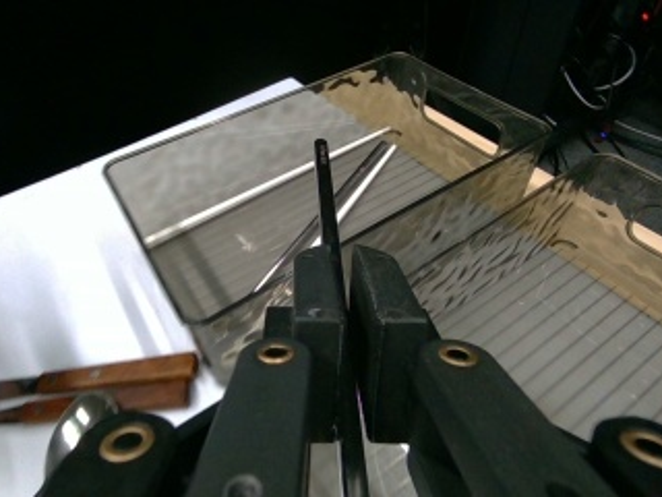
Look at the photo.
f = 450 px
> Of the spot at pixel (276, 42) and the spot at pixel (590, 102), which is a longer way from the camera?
The spot at pixel (590, 102).
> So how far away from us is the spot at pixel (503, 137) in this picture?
About 337 mm.
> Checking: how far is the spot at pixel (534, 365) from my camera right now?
About 272 mm.
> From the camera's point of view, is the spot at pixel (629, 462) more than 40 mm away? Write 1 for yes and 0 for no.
1
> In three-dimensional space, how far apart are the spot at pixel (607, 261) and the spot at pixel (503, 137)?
About 109 mm.
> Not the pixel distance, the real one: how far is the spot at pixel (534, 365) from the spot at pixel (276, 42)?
About 817 mm.
